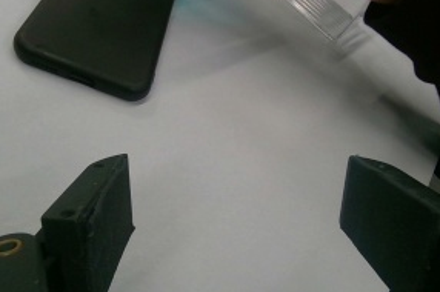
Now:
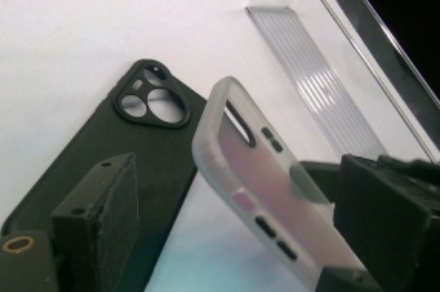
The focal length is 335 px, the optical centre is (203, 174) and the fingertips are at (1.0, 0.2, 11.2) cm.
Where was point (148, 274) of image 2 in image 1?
[152, 69]
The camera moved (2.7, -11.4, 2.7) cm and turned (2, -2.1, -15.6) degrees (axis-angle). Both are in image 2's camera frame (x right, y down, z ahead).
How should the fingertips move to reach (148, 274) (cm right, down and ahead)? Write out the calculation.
Match in image 1: (152, 69)
Lens distortion: small
Without the rotation = (152, 69) rotated by (-2, 2.1, 15.6) degrees = (193, 74)
Disparity in y = 74 - 274 = -200 px
Pixels from centre = 74 - 174 = -100 px
Depth = (focal length × move down - pixels from centre × move ahead) / disparity = (335 × (-11.4) - (-100) × 2.7) / (-200) = (-3819 - (-270)) / (-200) = -3549 / (-200) = 17.7 cm
Right of the camera = (x - centre x) × depth / focal length = (148 - 203) × 17.7 / 335 = -2.9 cm
Down from the camera = (y - centre y) × depth / focal length = (274 - 174) × 17.7 / 335 = 5.3 cm
Offset = (right, down, depth) - fingertips = (-2.9, 5.3, 17.7) - (1.0, 0.2, 11.2) = (-3.9, 5.1, 6.5) cm
Between the fingers? no
